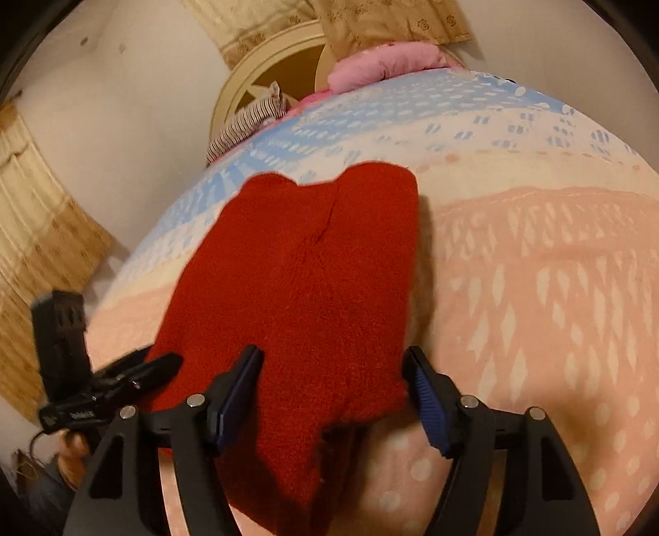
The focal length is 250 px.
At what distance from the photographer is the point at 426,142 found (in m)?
0.25

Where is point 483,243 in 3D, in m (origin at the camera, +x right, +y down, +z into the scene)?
(0.094, -0.025, 0.136)

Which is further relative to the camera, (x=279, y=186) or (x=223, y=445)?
(x=279, y=186)

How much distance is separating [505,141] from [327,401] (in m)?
0.29

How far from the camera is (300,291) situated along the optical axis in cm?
12.2

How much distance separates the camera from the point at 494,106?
261 millimetres

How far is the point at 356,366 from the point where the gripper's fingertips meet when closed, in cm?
3.5

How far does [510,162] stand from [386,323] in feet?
0.64

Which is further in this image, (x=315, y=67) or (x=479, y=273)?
(x=315, y=67)

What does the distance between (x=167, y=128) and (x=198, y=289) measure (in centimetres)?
239.2

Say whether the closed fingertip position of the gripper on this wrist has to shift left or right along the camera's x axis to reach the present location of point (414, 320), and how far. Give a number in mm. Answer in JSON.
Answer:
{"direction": "right", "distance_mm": 43}

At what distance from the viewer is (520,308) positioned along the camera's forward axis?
101mm

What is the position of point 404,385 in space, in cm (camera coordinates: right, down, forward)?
(2.9, 4.1, 9.4)

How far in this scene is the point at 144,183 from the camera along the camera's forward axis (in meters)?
1.62

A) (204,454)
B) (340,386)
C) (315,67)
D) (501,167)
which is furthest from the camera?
(315,67)

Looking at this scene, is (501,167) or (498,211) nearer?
(498,211)

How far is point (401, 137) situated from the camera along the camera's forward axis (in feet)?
0.94

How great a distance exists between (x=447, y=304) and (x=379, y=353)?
0.05 m

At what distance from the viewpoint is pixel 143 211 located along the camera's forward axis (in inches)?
64.32

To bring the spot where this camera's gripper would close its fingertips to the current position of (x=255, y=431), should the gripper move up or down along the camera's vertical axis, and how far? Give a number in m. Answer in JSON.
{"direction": "down", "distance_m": 0.023}

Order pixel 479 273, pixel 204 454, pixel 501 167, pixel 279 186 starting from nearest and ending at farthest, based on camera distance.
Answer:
pixel 204 454 → pixel 479 273 → pixel 501 167 → pixel 279 186

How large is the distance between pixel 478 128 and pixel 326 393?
32.7cm

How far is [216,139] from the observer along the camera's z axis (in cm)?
133.6

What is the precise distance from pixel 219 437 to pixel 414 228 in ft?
0.45

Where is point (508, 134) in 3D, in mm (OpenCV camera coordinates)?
(200, -170, 197)

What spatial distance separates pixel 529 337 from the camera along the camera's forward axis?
9.0 cm

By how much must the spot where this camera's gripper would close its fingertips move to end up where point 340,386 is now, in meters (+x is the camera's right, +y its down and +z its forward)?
(0.002, 0.003, -0.037)
